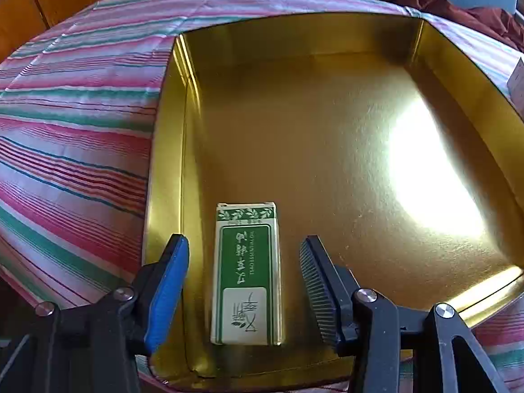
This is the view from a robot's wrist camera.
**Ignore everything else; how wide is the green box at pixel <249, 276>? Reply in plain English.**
Edge to edge, the green box at pixel <249, 276> spans 3.1 centimetres.

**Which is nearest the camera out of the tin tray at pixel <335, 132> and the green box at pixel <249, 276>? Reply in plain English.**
Weighing the tin tray at pixel <335, 132> against the green box at pixel <249, 276> for camera distance, the nearer is the green box.

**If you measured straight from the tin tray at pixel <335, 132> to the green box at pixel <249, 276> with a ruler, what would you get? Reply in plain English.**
Straight-line distance, the tin tray at pixel <335, 132> to the green box at pixel <249, 276>: 13.9 centimetres.

